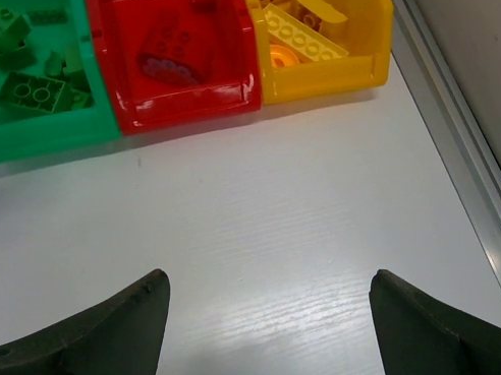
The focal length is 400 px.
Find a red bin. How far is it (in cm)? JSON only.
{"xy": [173, 98], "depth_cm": 32.4}
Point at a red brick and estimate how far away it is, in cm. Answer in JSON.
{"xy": [173, 47], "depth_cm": 34.2}
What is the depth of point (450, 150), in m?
0.395
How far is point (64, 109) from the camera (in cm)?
33.7
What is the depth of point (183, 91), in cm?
32.5
